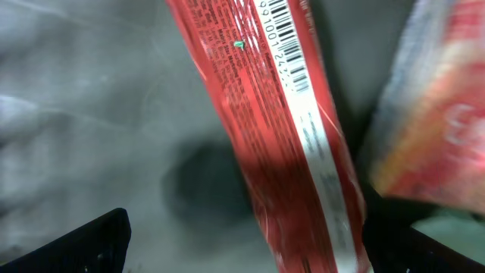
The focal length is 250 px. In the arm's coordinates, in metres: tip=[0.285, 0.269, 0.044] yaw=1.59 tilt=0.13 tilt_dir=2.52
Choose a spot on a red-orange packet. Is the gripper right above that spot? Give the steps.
Red-orange packet: at (250, 37)
Where the gripper would land: (238, 190)
Offset right in the image ≈ 0.003 m
Offset up in the image ≈ 0.067 m
Image right, in the arm's axes = (cos(yaw), sin(yaw)) = (cos(1.59), sin(1.59)) = (-0.019, 1.000)
Image up, in the arm's axes = (-sin(yaw), cos(yaw)) = (-1.000, -0.019)
Move = offset right * image right + offset up * image up = 0.003 * (-0.019, 1.000) + 0.067 * (-1.000, -0.019) = (-0.067, 0.002) m
Goal = tip + move = (0.285, 0.269) + (-0.067, 0.002) = (0.218, 0.271) m
Distance to move = sqrt((-0.067)^2 + 0.002^2) = 0.067 m
Lined up (within 0.02 m)? 0.067 >= 0.02, so no
